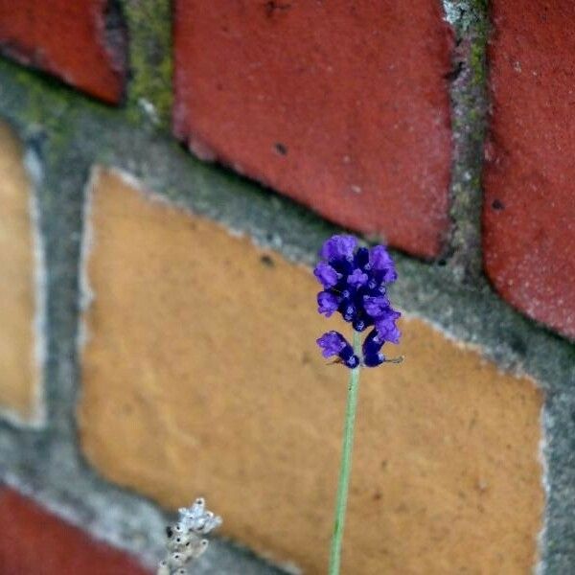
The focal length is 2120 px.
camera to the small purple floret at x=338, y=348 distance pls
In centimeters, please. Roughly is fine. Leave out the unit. 47
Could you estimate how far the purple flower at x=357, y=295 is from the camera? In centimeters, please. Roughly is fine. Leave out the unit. 46
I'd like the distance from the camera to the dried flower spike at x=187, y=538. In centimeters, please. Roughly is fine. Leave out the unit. 49
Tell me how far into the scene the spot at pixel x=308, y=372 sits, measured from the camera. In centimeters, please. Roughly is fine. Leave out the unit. 55
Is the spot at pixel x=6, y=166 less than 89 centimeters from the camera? yep
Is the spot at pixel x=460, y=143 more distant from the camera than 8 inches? yep
